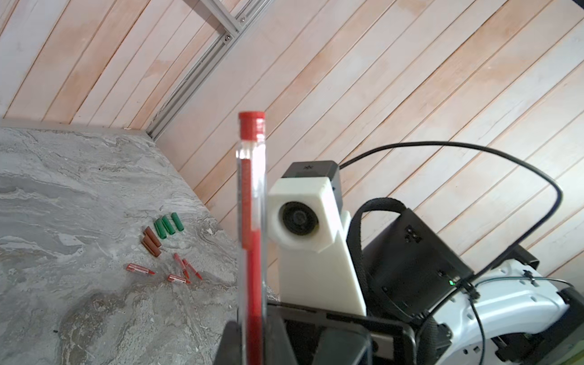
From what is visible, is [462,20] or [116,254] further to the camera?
[462,20]

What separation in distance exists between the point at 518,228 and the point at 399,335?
801 mm

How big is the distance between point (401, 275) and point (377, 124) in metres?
0.632

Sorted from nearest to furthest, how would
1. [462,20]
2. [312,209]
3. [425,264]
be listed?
[312,209], [425,264], [462,20]

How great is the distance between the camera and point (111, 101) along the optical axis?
2.153ft

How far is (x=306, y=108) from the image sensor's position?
32.83 inches

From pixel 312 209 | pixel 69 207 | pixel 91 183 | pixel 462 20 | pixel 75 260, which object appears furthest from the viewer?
pixel 462 20

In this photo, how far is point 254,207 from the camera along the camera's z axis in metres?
0.090

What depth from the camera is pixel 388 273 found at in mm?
240

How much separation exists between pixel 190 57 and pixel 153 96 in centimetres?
14.3

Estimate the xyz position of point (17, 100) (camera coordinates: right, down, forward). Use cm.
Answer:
(-48.0, -13.5, 46.0)

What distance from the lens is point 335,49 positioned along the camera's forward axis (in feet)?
2.656

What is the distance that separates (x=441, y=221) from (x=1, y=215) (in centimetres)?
89.1

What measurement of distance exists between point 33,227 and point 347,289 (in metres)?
0.425

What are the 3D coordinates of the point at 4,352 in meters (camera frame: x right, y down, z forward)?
(-0.282, 0.156, 0.270)

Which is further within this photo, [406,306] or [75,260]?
[75,260]

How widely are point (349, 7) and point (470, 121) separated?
0.401 m

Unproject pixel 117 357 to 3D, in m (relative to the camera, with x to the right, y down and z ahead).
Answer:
(-0.218, 0.201, 0.361)

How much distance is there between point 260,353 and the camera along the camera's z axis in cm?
9.5

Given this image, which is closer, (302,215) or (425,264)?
(302,215)

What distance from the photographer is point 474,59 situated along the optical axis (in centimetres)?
77.8

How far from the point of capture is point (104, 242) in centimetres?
45.1

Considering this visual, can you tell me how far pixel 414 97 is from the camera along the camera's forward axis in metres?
0.802
